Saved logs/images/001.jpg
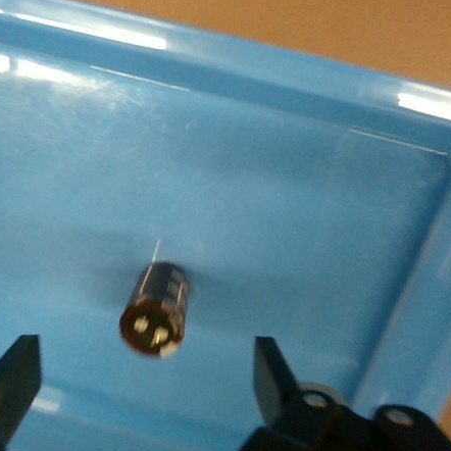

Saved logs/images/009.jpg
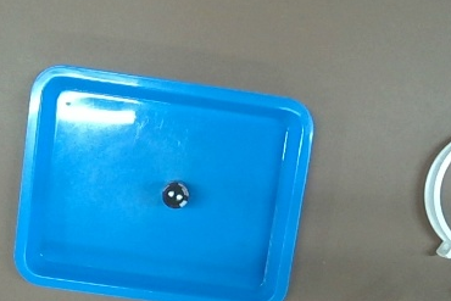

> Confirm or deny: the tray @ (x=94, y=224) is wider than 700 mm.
No.
